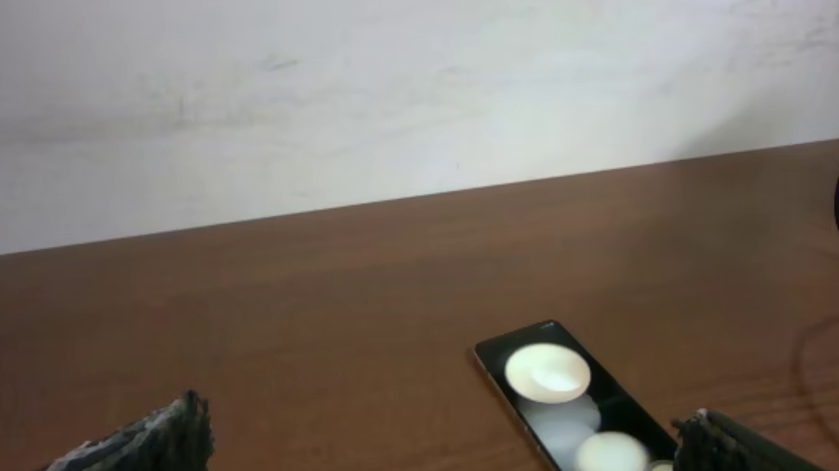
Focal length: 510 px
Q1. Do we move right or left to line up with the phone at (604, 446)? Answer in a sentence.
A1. In the photo, the phone at (604, 446) is found to the right of the gripper.

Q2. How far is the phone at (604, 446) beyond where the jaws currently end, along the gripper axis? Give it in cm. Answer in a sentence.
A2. The axial distance from the jaws to the phone at (604, 446) is 13.9 centimetres.

